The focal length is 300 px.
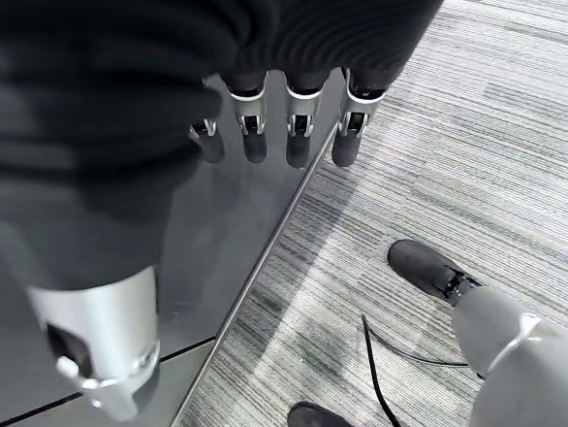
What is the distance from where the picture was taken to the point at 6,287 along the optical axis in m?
0.138

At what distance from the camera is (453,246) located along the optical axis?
1.770ft

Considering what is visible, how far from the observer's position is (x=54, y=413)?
19.8 cm

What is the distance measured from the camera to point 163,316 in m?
0.256

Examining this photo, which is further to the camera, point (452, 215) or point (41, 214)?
point (452, 215)

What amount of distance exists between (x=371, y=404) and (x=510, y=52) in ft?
2.217

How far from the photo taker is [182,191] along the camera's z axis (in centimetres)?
20.8

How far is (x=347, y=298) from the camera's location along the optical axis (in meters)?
0.571

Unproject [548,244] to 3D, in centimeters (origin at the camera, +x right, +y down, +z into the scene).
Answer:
(42.2, 5.0, 50.2)

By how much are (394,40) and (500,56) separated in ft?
2.261

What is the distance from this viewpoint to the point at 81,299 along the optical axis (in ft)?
0.226

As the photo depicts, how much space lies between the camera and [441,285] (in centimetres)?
50.4

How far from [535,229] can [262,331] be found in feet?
1.674

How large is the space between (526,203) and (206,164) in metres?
0.550

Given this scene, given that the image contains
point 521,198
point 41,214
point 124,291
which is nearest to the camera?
point 41,214

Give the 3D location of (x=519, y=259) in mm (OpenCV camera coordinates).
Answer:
(381, 76, 509)

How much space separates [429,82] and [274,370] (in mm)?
635

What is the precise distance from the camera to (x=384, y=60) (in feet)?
0.233

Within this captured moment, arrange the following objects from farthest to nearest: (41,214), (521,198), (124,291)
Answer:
1. (521,198)
2. (124,291)
3. (41,214)

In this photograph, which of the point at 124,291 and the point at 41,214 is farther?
the point at 124,291

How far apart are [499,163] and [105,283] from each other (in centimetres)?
64.2

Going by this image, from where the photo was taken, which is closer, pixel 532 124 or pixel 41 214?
pixel 41 214

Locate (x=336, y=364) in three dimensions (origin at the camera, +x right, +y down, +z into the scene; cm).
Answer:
(9.6, 27.6, 55.1)
